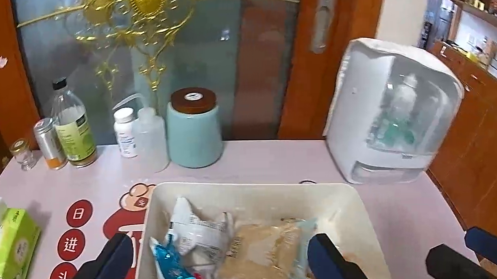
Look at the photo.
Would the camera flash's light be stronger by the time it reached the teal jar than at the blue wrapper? no
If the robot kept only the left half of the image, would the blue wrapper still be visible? yes
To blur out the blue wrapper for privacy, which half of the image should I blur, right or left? left
